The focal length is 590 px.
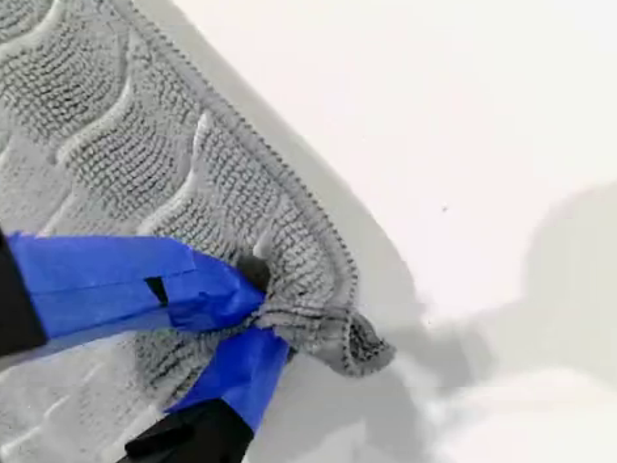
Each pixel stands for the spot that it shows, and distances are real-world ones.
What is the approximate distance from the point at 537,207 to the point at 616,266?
2.3cm

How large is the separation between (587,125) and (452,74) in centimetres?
3.4

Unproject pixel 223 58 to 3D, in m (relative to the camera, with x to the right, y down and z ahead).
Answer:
(-0.024, -0.048, 0.169)

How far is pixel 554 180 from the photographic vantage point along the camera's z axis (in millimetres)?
145

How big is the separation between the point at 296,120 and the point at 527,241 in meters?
0.07

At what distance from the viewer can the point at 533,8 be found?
0.14m

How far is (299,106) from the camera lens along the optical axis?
0.16 metres

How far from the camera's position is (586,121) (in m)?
0.14

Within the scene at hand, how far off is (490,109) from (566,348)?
65mm

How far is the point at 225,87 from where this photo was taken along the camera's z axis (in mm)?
170

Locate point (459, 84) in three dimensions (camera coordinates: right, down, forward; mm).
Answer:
(38, -36, 149)

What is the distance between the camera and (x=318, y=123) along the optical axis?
164 mm

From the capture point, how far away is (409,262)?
6.37 inches

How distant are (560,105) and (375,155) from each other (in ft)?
0.15

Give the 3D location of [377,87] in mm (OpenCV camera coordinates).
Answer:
(18, -38, 157)

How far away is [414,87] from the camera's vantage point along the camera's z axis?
0.15m

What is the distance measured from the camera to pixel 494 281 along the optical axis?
0.507ft

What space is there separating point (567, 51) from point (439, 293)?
67 mm
